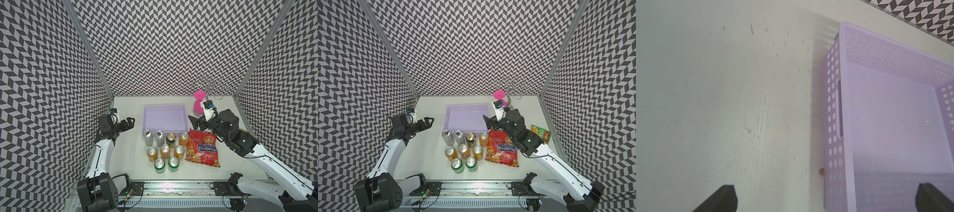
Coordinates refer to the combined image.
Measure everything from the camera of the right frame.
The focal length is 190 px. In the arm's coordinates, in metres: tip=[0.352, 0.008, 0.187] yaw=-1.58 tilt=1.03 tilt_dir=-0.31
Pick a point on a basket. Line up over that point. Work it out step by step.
Basket: pixel (835, 123)
Going straight down, the gripper lands at: (754, 187)
Offset right in the image ≈ 0.091 m
Offset up in the image ≈ 0.074 m
Image right, in the arm's axes = (cos(yaw), sin(yaw)) = (cos(-1.58), sin(-1.58)) = (-0.009, -1.000)
Image up, in the arm's axes = (-sin(yaw), cos(yaw)) = (1.000, -0.009)
Move = offset right * image right + offset up * image up = 0.091 * (-0.009, -1.000) + 0.074 * (1.000, -0.009) = (0.073, -0.092) m
New position = tip + move = (0.352, 0.008) + (0.073, -0.092) = (0.425, -0.084) m
Distance to move = sqrt(0.073^2 + (-0.092)^2) = 0.117 m
Lined up already (within 0.02 m)? 0.117 >= 0.02, so no
